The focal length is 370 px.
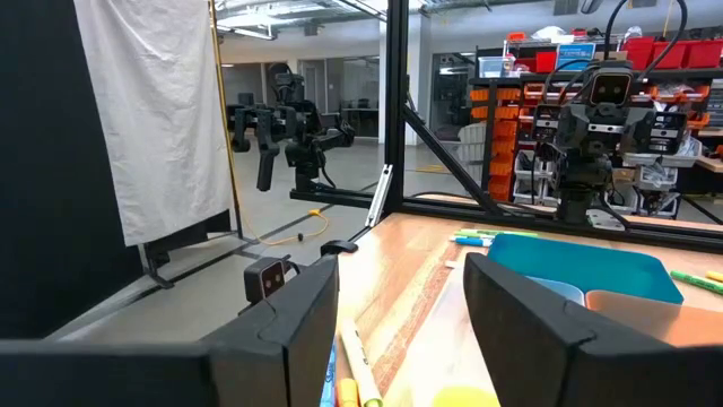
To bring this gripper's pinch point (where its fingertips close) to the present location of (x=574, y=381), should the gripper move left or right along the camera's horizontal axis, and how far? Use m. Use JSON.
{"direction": "right", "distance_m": 0.024}

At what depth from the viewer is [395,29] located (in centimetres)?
71.9

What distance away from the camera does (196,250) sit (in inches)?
104.63

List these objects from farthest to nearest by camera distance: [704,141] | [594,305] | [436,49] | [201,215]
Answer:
[436,49] → [201,215] → [704,141] → [594,305]

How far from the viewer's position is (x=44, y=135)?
1.659m

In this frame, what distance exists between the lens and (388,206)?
2.665 ft

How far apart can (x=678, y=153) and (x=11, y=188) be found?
3111mm

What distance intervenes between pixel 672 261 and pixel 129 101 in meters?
2.374

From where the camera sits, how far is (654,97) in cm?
182.9

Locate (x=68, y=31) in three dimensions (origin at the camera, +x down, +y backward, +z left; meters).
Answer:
(-0.834, -1.739, 1.415)

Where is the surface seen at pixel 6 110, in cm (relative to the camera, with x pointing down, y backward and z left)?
(-39.7, -152.2, 149.6)

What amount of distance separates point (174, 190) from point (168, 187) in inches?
2.12

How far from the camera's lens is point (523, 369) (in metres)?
0.074

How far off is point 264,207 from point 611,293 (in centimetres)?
347.8

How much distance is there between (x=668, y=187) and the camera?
74.60 inches

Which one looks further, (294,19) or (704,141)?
(294,19)

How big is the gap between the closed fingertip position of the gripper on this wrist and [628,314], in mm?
346

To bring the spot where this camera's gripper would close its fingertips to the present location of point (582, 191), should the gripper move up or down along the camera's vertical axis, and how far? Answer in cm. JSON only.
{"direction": "up", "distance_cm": 4.3}

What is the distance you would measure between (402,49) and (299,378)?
2.462ft

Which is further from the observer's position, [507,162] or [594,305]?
[507,162]

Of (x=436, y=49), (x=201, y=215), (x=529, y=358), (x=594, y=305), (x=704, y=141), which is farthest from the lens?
(x=436, y=49)

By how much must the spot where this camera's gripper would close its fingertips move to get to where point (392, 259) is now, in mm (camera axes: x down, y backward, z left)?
(68, -476, -36)

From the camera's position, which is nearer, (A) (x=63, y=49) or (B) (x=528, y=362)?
(B) (x=528, y=362)

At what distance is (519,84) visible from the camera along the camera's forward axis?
2.460m

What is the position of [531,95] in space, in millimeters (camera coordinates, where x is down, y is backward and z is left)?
(-701, -2330, -1073)

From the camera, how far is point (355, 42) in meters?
5.034

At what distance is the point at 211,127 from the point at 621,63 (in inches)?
97.67
